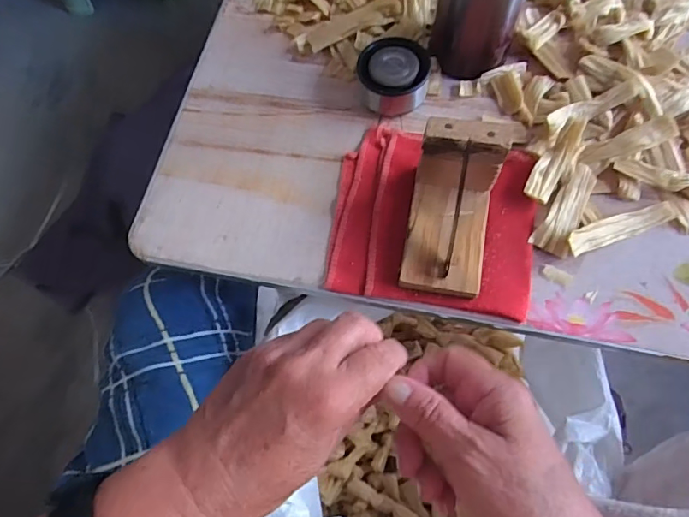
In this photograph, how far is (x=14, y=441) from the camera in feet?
2.738

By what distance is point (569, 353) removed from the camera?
1.543 feet

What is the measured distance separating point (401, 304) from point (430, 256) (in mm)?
44

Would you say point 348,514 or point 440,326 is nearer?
point 348,514

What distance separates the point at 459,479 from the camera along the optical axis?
0.753 feet

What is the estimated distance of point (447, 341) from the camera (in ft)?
2.157

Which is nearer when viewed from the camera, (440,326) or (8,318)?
(440,326)

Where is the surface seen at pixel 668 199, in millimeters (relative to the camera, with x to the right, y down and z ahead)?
(268, -49, 404)

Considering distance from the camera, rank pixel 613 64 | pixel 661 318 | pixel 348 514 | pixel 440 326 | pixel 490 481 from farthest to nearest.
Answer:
1. pixel 440 326
2. pixel 348 514
3. pixel 613 64
4. pixel 661 318
5. pixel 490 481

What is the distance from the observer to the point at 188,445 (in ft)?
0.767

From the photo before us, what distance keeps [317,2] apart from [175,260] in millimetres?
308

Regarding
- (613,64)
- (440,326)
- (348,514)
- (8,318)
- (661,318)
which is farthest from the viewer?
(8,318)

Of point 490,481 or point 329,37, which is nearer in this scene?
point 490,481

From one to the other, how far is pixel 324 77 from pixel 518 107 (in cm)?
18.7

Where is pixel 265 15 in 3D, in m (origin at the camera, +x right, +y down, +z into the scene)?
(-0.084, -0.258, 0.517)

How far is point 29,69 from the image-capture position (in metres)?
1.207

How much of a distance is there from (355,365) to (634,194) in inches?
11.93

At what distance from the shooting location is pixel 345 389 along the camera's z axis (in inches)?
9.28

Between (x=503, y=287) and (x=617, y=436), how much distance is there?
0.692ft

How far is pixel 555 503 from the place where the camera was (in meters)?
0.213

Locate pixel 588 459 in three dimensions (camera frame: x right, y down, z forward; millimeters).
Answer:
(217, 178, 433)

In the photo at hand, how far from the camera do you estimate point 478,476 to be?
221 millimetres

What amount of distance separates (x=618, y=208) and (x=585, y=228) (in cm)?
4.1
